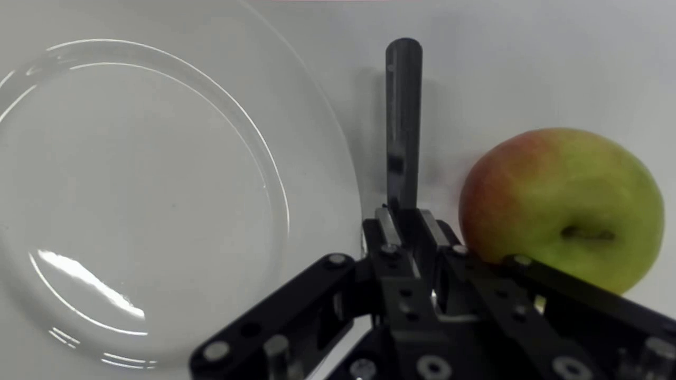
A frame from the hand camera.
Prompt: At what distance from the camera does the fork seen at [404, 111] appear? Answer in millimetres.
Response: approximately 162 millimetres

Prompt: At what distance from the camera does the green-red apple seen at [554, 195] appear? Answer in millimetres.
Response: approximately 123 millimetres

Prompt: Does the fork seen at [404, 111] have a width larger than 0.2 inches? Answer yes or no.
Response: yes

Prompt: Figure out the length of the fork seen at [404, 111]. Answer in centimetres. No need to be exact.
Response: approximately 8 centimetres

